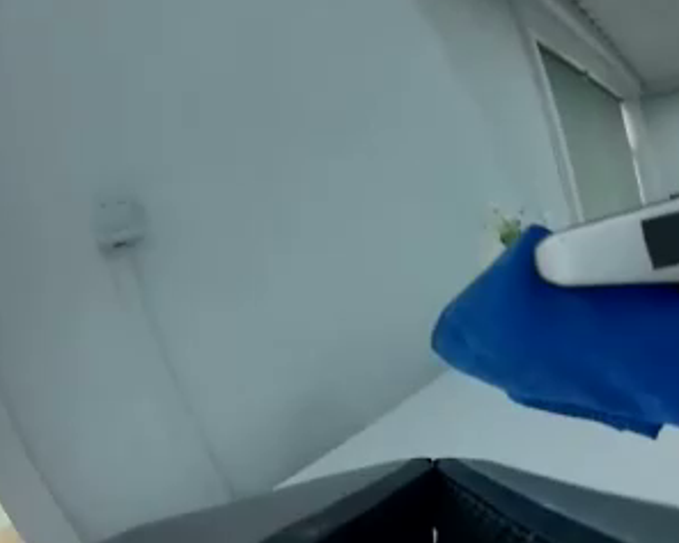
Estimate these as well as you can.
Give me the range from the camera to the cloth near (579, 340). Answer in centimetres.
~13 cm.
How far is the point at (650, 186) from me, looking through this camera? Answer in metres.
~3.36 m.
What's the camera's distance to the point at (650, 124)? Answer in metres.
~3.30 m.
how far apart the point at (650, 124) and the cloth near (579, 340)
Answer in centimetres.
~551 cm.
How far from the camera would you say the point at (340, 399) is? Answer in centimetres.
~76 cm.
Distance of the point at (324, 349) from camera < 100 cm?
Yes.
